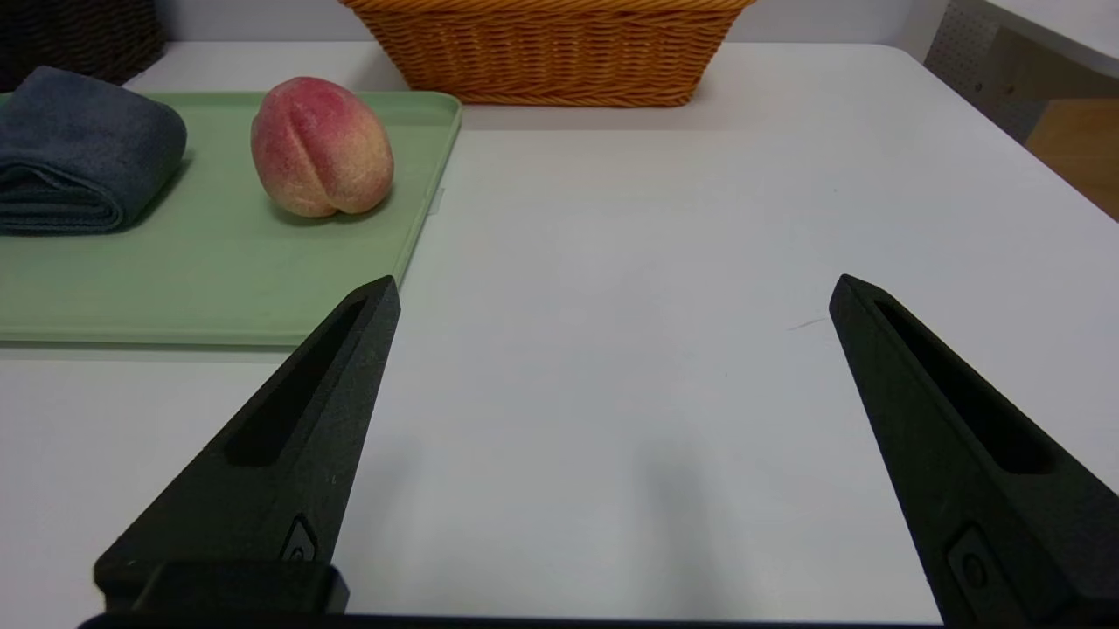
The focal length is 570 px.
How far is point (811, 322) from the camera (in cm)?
26.9
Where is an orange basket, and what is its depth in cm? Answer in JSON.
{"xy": [592, 53], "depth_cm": 41.1}
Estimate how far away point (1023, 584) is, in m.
0.063
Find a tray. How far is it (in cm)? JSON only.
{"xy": [227, 273], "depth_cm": 29.5}
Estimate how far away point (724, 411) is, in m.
0.232
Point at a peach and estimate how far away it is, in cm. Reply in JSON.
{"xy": [320, 141], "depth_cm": 28.7}
